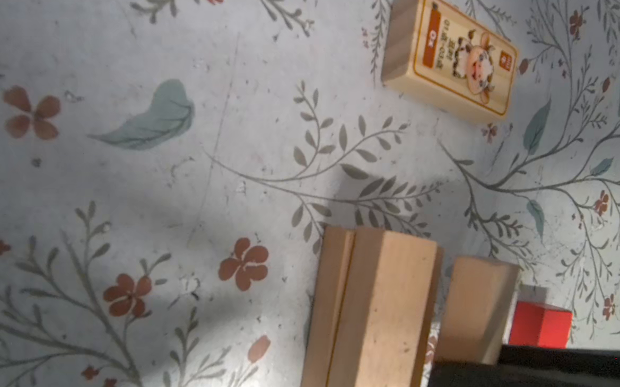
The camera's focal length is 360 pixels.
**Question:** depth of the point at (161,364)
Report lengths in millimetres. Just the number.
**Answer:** 104

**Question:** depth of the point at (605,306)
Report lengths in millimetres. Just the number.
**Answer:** 254

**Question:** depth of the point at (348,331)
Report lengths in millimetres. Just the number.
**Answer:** 114

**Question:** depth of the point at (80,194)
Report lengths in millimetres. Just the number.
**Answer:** 94

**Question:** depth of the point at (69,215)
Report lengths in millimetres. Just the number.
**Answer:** 92

